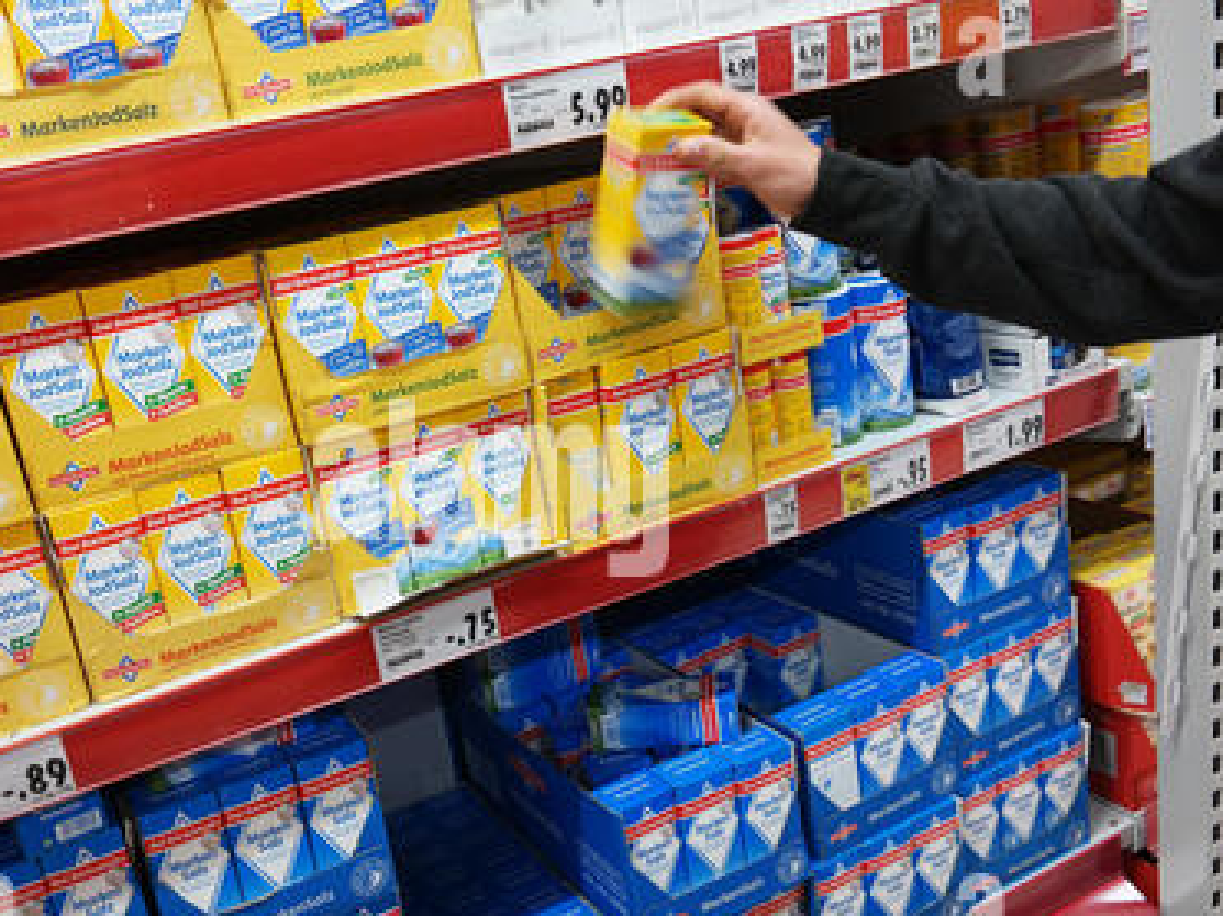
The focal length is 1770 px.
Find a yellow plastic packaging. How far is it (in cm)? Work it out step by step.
Pixel: (647, 212)
Edge pixels: (634, 311), (657, 110)
Apparent size = sqrt((657 - 634)^2 + (311 - 110)^2) = 202 px
Physical size: about 12.4 cm
Distance from the camera = focal length * physical size / apparent size = 1770 * 12.4 / 202 = 108.7 cm
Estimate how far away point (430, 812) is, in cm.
159.6
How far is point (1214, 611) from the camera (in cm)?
137.4
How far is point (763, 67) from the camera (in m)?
1.195
